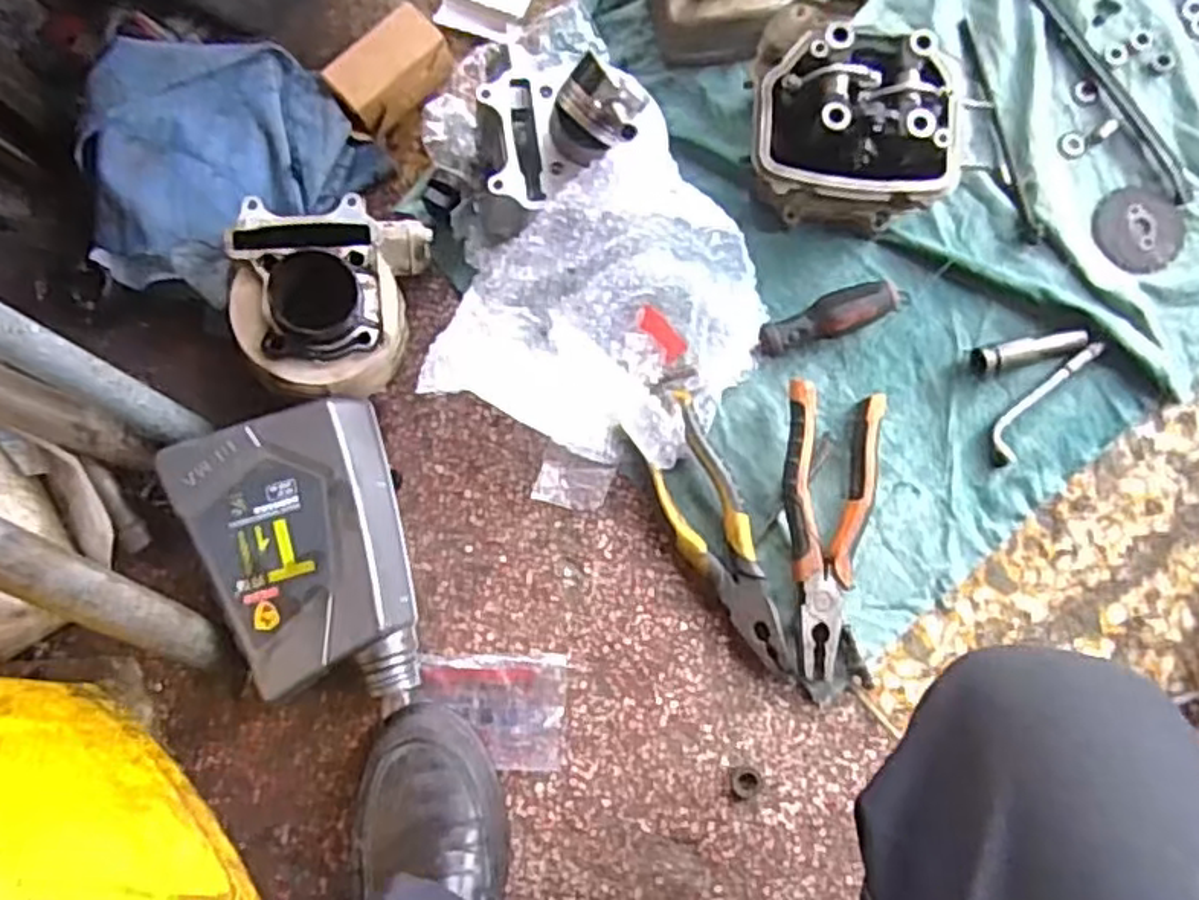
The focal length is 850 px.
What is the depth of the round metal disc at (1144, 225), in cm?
61.6
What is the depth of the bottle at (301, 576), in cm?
56.5
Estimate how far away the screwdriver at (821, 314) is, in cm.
60.0
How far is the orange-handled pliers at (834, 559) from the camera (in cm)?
57.6
